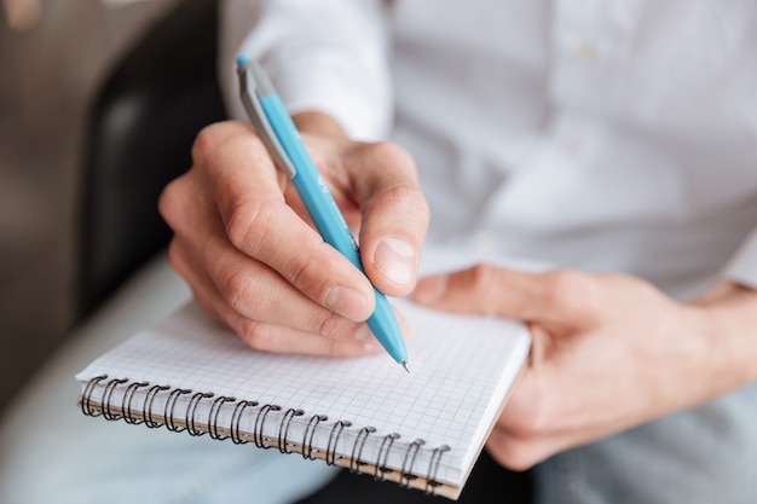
The straight-line distance between the spiral notebook located at column 323, row 394 and the blue pen located at column 310, row 189 is 8cm.
The camera is separated from the blue pen by 46cm.
The metal spiral binding located at column 259, row 426 is at a depth of 42cm.
